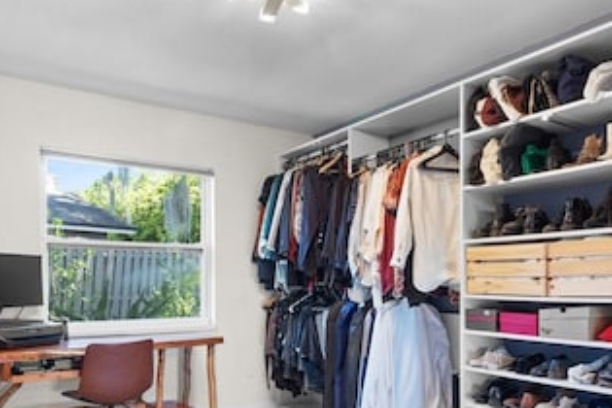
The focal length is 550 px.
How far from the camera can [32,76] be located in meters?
3.59

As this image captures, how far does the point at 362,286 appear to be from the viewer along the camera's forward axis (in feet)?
10.8

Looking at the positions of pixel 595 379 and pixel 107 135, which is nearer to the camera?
pixel 595 379

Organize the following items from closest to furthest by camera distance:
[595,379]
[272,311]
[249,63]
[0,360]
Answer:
[595,379] → [0,360] → [249,63] → [272,311]

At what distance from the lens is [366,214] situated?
3278mm

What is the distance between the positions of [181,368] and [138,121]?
1785 millimetres

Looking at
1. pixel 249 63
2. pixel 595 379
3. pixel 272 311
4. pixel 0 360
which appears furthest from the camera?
pixel 272 311

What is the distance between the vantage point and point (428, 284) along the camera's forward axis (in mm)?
2976

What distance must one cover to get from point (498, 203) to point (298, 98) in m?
1.59

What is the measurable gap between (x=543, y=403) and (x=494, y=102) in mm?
1521

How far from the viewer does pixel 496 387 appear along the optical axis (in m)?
2.72

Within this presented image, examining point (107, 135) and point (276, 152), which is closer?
point (107, 135)

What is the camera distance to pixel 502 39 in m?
3.01

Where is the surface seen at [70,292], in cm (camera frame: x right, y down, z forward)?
(-159, 62, 371)

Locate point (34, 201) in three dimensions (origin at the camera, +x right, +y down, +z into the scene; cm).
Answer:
(-172, 0, 356)

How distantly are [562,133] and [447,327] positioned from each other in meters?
1.32

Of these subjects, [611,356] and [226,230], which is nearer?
[611,356]

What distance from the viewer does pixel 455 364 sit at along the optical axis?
327cm

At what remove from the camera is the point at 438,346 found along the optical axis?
3.09 metres

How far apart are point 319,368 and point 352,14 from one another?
2248 millimetres

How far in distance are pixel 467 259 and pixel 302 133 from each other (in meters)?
2.29

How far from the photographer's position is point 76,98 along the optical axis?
380 centimetres

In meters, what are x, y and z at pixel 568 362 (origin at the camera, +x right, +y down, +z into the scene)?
(1.30, 0.79, 2.61)
